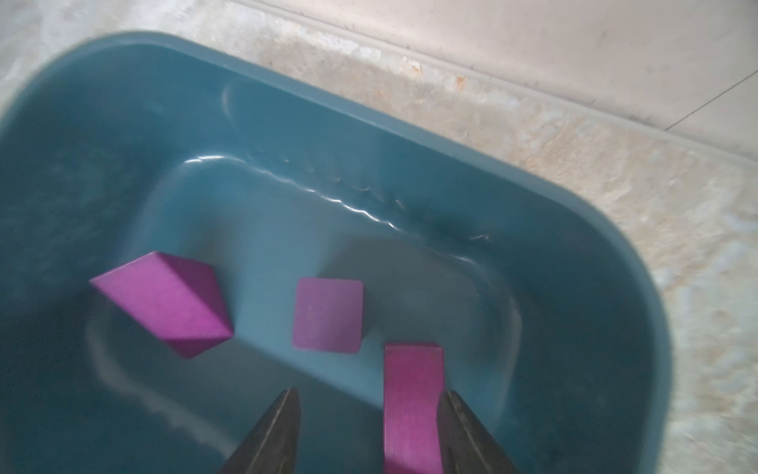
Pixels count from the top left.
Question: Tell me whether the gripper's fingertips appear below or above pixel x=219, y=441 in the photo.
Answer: above

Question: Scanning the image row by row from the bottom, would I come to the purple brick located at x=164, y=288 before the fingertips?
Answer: no

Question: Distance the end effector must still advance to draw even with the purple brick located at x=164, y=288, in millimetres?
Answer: 42 mm

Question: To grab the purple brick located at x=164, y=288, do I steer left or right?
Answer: left

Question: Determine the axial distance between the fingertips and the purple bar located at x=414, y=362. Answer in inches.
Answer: 1.1 in

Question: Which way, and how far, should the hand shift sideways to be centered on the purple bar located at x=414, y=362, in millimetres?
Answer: 21 mm right

